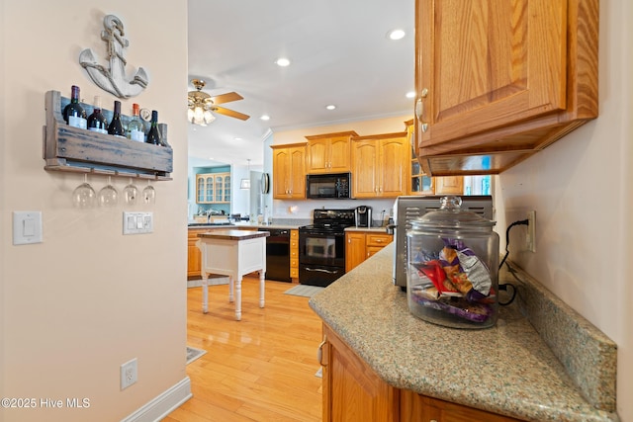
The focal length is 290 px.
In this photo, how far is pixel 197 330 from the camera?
9.06 feet

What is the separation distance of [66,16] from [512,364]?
1926 millimetres

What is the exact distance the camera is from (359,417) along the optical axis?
0.78 meters

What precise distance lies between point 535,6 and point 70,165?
1.55 meters

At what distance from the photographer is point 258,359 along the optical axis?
2.25 metres

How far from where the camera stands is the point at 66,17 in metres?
1.20

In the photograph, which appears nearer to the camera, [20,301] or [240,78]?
[20,301]

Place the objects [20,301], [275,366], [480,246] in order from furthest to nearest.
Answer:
[275,366] → [20,301] → [480,246]

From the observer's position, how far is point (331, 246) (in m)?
4.18

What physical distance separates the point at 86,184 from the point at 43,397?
87cm

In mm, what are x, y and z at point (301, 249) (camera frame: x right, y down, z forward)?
(-235, 592, 4422)

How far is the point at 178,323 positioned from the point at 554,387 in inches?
70.4

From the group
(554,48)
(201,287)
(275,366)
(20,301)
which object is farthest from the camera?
(201,287)

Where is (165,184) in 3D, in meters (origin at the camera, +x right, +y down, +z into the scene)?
(-0.86, -0.15, 1.64)

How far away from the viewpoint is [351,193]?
4473 millimetres

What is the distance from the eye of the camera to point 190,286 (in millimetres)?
4426

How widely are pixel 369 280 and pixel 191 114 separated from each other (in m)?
2.89

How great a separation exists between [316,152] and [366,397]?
417 cm

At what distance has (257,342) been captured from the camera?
253 centimetres

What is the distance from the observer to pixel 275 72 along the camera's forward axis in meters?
3.21

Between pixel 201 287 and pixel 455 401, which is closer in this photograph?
pixel 455 401

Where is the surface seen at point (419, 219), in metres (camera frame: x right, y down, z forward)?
(0.33, 0.03, 0.91)

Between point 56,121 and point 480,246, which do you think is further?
point 56,121
